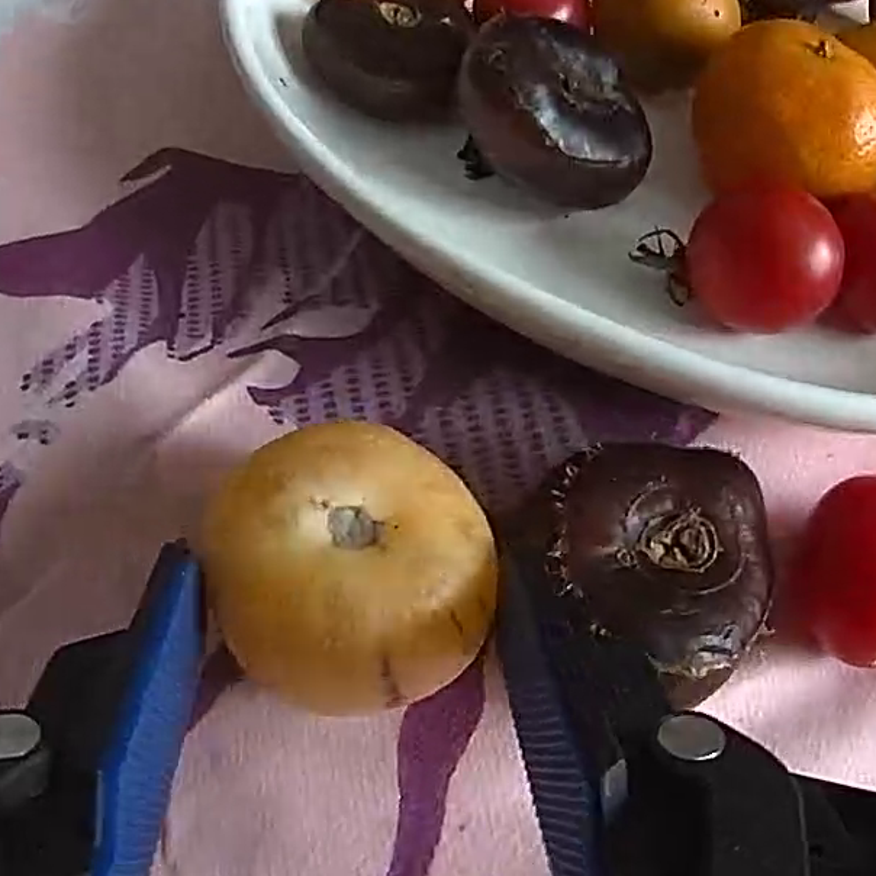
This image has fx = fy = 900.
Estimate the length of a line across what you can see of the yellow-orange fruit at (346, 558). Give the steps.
Real size ≈ 4.0 cm
Endpoints: (316, 425), (382, 711)
Size in pixels = √((382 - 316)² + (711 - 425)²) = 294 px
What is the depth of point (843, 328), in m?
0.162
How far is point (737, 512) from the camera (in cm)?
12.9
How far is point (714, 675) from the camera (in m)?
0.116
